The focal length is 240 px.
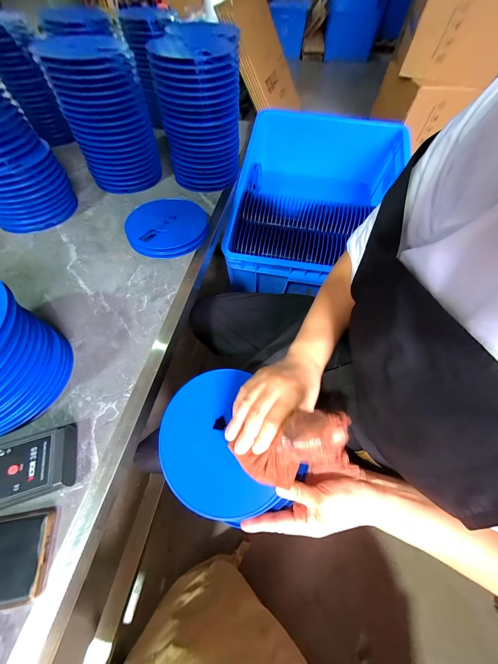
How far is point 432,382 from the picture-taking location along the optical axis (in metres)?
0.207

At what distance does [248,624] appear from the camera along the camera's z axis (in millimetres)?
385

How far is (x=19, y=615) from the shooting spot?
23.8cm

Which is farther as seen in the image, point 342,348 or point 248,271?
point 248,271

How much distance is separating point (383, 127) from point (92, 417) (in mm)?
1032

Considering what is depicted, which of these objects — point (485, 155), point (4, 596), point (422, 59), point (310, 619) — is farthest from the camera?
point (422, 59)

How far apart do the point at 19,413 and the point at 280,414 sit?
353mm

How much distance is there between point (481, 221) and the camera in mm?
167

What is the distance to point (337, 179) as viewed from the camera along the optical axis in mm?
873

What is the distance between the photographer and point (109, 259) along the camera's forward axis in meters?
0.498

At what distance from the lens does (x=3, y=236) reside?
0.521 meters

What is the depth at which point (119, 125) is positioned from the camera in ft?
1.682

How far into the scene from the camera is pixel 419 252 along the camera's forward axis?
210mm

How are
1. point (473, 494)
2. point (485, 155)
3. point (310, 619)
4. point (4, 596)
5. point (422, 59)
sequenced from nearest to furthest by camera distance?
point (485, 155), point (473, 494), point (4, 596), point (310, 619), point (422, 59)

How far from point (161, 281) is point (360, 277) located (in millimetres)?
362

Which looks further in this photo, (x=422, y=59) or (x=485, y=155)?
(x=422, y=59)

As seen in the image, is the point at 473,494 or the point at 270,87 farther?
the point at 270,87

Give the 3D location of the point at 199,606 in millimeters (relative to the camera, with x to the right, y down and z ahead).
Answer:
(-85, 474, 413)

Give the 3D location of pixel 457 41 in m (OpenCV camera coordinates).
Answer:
(0.908, -1.267, 1.042)

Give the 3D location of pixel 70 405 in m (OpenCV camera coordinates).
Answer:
(-0.258, 0.106, 0.346)

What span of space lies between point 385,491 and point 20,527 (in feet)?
1.349

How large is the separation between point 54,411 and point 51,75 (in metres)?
0.596

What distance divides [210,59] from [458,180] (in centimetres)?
50.9
